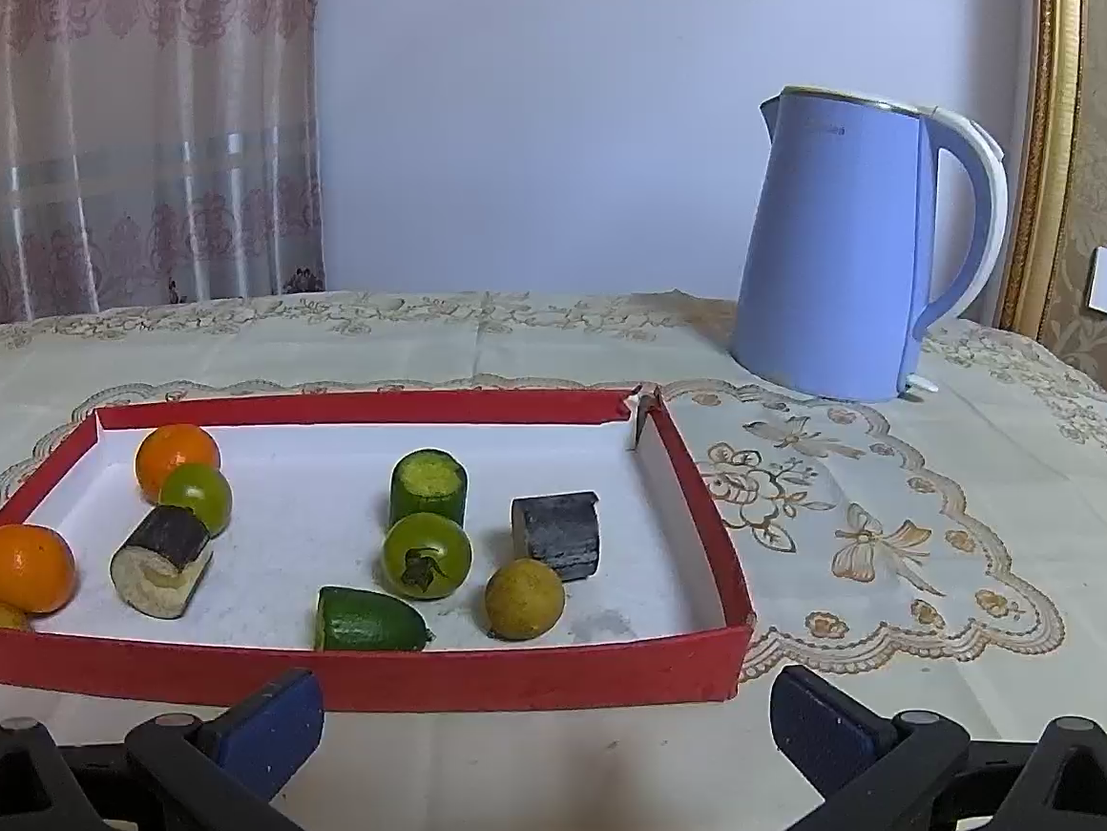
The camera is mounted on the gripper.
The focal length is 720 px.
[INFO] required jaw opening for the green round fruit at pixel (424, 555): 3 centimeters
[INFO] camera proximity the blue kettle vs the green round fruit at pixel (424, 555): the green round fruit
